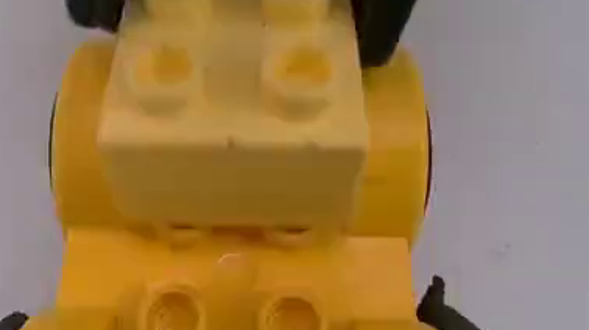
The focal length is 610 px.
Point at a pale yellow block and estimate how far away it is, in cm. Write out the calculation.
Pixel: (234, 125)
Edge pixels: (106, 91), (363, 96)
Size in the image = √((363 - 106)² + (96 - 91)²) = 257 px
Physical size ≈ 3.1 cm
Depth = focal length · physical size / size in the image = 610 · 3.1 / 257 = 7.4 cm
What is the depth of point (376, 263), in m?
0.09
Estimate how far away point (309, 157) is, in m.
0.07
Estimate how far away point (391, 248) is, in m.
0.09
